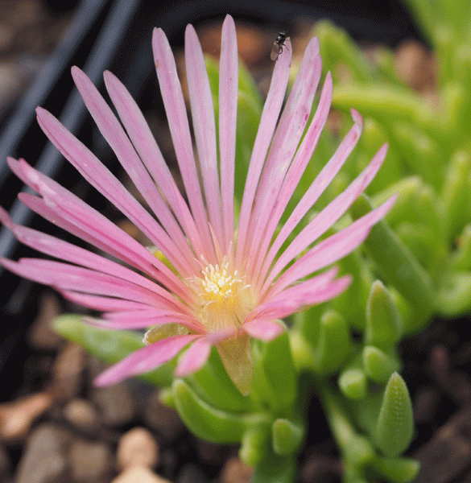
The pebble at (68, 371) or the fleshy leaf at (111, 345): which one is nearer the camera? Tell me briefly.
The fleshy leaf is the nearer one.
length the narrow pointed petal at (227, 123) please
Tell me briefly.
Estimated 1.8 cm.
